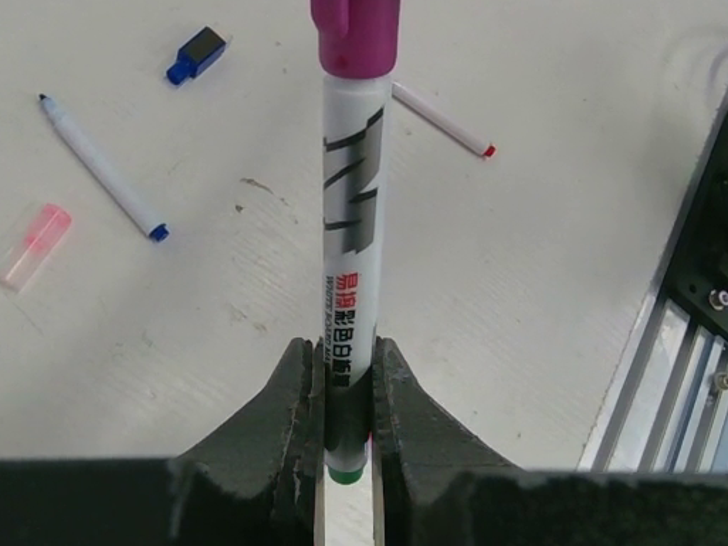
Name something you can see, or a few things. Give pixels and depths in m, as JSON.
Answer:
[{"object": "white pen", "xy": [351, 241], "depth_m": 0.097}, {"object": "magenta cap", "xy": [354, 13], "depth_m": 0.077}, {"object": "blue cap", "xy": [195, 54], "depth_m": 0.307}, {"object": "pale pink cap", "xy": [33, 244], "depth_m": 0.267}]

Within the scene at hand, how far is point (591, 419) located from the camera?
0.357 metres

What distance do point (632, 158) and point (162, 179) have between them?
0.312 metres

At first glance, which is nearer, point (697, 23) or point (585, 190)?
point (585, 190)

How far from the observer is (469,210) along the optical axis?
0.361 m

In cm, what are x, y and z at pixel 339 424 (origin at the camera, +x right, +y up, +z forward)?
(-0.5, -2.9, 11.8)

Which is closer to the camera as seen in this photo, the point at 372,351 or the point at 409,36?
the point at 372,351

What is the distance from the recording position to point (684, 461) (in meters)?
0.379

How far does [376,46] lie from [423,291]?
26.1 centimetres

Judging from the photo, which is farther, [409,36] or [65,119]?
[409,36]

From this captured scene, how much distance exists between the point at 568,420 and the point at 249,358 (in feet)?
0.610

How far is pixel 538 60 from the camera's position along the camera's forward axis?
41.4cm

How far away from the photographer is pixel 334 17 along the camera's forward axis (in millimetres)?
77

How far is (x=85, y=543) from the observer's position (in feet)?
0.107

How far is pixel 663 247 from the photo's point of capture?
0.415m

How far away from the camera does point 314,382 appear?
11.1cm

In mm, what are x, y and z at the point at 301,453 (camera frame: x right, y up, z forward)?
(-8, -24, 83)

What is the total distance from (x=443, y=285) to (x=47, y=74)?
225 millimetres
